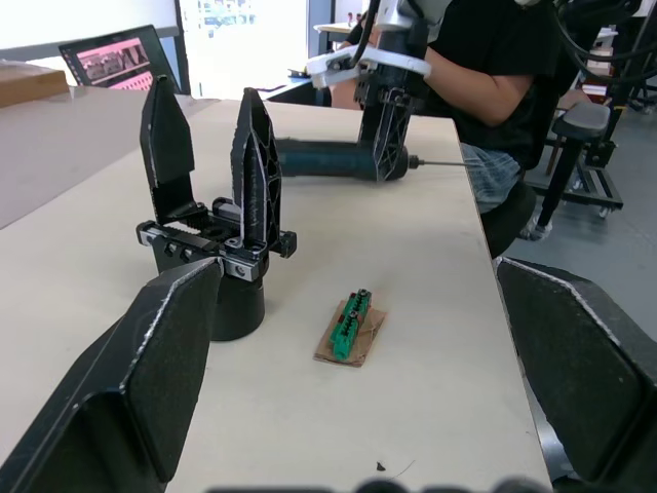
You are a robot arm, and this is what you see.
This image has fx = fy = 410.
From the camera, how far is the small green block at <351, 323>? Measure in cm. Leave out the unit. 23.1
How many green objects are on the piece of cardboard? One
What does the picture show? A small green object on a piece of cardboard sits on a pale table between black gripper fingers, with another black gripper standing nearby, a dark power-tool-like device and a seated person behind.
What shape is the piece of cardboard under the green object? Rectangular
